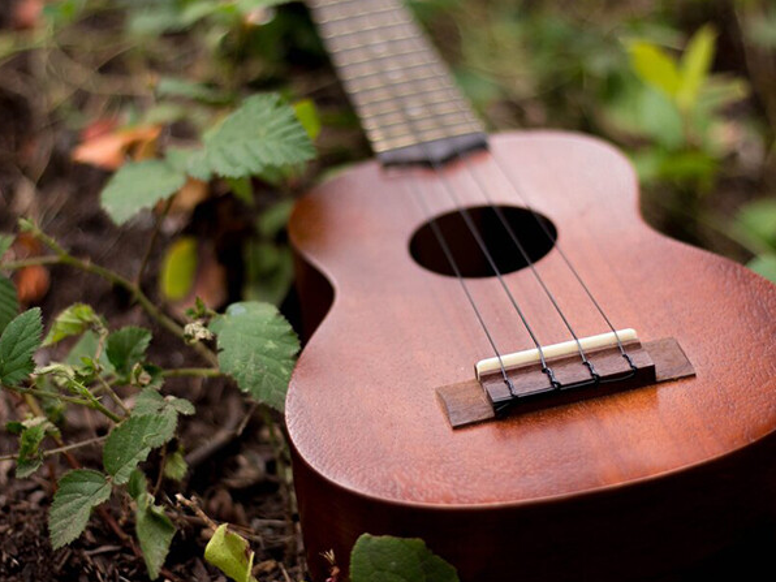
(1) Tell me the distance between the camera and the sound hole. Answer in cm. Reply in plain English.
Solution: It's about 56.4 cm away.
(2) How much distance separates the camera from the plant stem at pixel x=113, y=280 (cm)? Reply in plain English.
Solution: The plant stem at pixel x=113, y=280 sits about 56.1 cm away.
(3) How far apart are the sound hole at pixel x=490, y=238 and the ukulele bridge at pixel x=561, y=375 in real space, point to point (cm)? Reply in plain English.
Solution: ~12.4 cm
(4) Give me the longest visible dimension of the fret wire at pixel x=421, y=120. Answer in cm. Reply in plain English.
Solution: I'd put the fret wire at pixel x=421, y=120 at 4.3 cm.
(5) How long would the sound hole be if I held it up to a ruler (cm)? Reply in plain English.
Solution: Best guess, 5.8 cm.
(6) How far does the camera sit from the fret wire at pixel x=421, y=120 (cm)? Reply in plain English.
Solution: About 59.6 cm from the camera.
